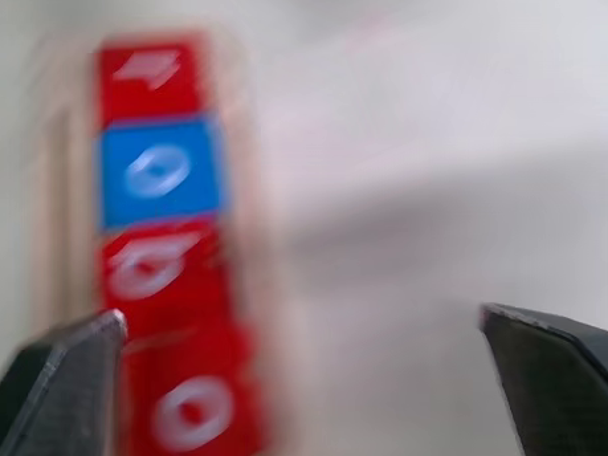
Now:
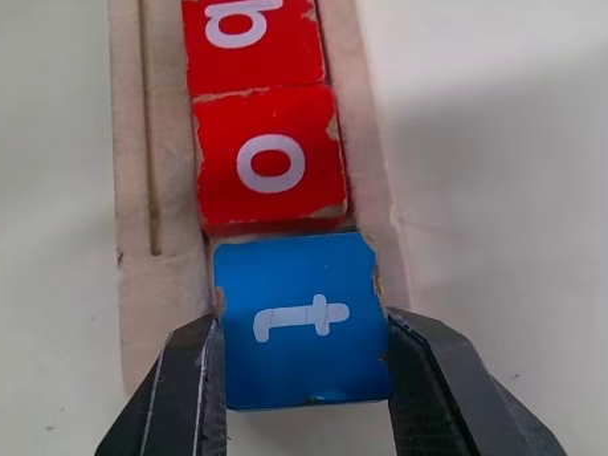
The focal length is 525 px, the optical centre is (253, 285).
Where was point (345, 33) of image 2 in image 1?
[255, 270]
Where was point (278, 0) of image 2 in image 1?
[190, 243]
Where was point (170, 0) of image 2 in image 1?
[89, 232]
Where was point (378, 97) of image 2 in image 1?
[287, 334]
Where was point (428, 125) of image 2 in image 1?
[335, 363]
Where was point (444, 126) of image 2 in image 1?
[350, 365]
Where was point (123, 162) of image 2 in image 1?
hidden
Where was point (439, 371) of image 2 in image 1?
on the gripper
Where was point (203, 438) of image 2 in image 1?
on the gripper
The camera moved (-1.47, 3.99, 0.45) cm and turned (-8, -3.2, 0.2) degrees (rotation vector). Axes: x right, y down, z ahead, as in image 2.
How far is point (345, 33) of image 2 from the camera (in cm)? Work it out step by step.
Same point in image 1: (255, 270)
Lens distortion: small
With the camera's turn undone = (255, 270) rotated by (8, 3.2, -0.2) degrees = (284, 196)
Parallax in y = 196 − 33 = 163 px
Pixels from centre = 196 − 285 = -89 px
Depth = (focal length × move down − pixels from centre × move ahead) ÷ parallax = (525 × 3.99 − (-89) × 0.45) ÷ 163 = (2094.75 − (-40.05)) ÷ 163 = 2134.8 ÷ 163 = 13.1 cm
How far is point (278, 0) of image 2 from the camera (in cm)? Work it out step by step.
Same point in image 1: (190, 243)
Lens distortion: small
With the camera's turn undone = (190, 243) rotated by (8, 3.2, -0.2) degrees = (218, 168)
Parallax in y = 168 − 0 = 168 px
Pixels from centre = 168 − 285 = -117 px
Depth = (focal length × move down − pixels from centre × move ahead) ÷ parallax = (525 × 3.99 − (-117) × 0.45) ÷ 168 = (2094.75 − (-52.65)) ÷ 168 = 2147.4 ÷ 168 = 12.8 cm
